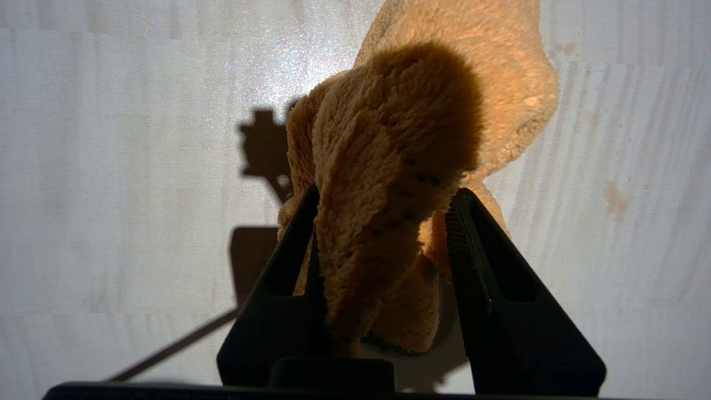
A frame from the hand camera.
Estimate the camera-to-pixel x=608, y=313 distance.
The depth is 8.4 inches.
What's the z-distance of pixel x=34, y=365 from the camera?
Roughly 7.0 inches.
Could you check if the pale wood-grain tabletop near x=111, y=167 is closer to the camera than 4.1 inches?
no
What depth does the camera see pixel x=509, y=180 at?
I'd say 7.4 inches.
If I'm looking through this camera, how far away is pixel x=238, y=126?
6.5 inches, roughly.
